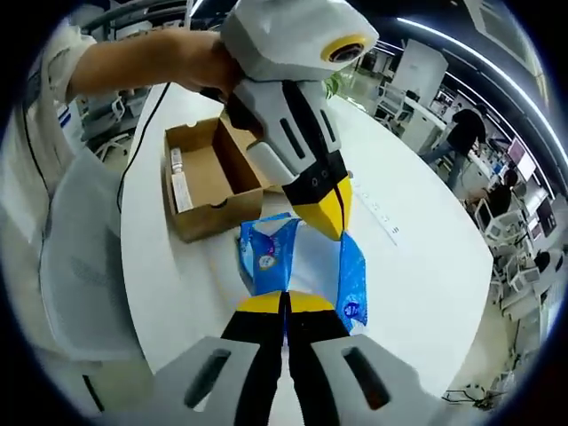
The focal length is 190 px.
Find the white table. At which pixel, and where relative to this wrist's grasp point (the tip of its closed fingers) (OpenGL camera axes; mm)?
(425, 266), offset (347, -90, -233)

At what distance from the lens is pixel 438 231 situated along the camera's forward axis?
1.469 feet

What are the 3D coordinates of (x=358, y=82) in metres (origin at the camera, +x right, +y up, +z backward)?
(2.029, 3.533, -3.992)

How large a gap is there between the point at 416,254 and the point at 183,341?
0.532 m

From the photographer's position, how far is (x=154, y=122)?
0.558 m

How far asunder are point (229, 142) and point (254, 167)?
12.3 centimetres

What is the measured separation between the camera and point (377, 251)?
369mm

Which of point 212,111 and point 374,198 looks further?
point 212,111

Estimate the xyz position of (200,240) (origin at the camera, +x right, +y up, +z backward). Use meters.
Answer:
(-0.157, -0.058, -0.319)

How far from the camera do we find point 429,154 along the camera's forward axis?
1988 millimetres

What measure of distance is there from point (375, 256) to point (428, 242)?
21.7cm

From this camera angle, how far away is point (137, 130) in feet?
1.674

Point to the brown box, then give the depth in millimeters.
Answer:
[201,177], 412 millimeters

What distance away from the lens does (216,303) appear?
25.7 cm

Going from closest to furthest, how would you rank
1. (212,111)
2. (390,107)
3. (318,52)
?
(318,52)
(212,111)
(390,107)

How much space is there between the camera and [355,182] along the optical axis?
0.499 m

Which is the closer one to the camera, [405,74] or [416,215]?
[416,215]

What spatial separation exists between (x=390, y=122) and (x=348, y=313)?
351.9cm

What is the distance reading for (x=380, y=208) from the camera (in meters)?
0.454
